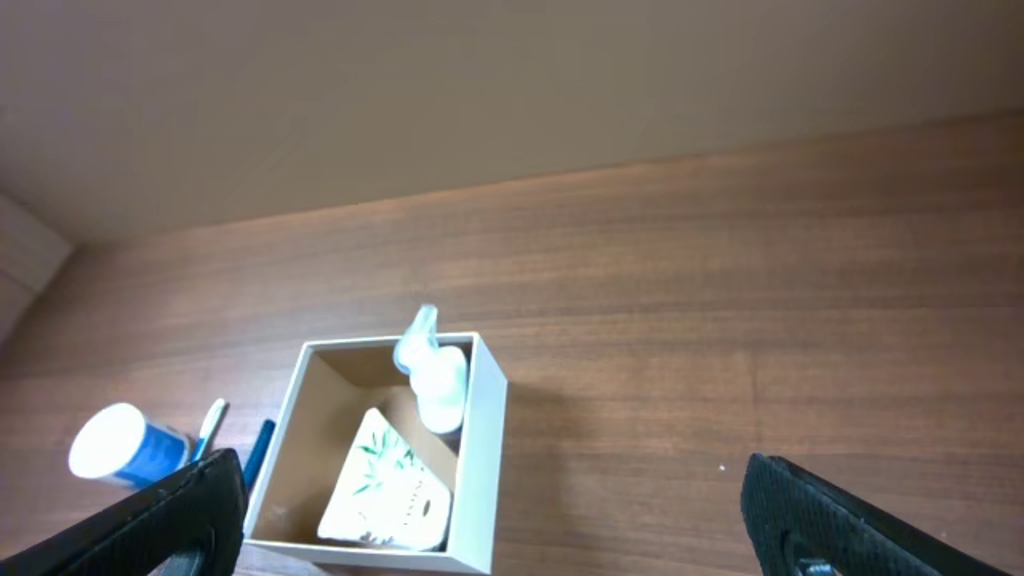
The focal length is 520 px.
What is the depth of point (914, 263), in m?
0.505
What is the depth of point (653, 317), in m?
0.547
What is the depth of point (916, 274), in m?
0.498
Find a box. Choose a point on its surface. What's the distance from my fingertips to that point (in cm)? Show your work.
Where the fingertips would meet: at (506, 476), depth ≈ 9.5 cm
Box: at (349, 381), depth ≈ 56.8 cm
Forward = object depth − fingertip depth = 56.8 − 9.5 = 47.3 cm
Right of the fingertips ≈ -17.2 cm
Down from the fingertips ≈ 7.0 cm
Straight-line distance = √(forward² + right² + down²) = √(47.3² + (-17.2)² + 7.0²) = 50.8 cm
